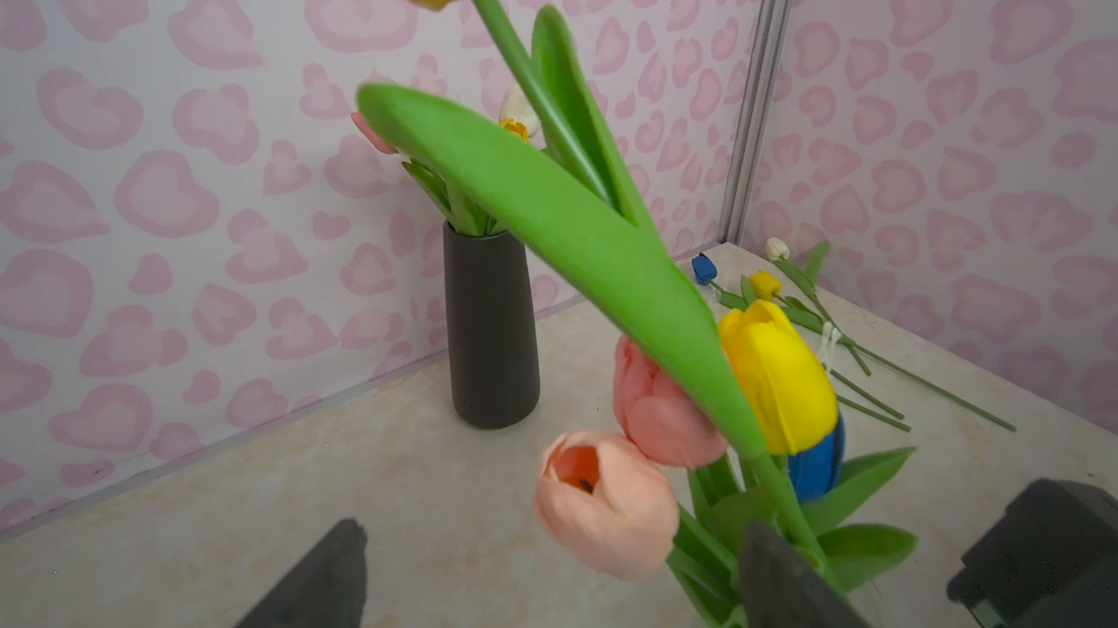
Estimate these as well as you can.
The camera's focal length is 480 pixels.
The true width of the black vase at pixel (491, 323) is 8.4 centimetres.
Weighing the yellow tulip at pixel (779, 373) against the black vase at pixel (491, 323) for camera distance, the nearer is the yellow tulip.
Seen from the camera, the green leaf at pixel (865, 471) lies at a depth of 18.6 centimetres.
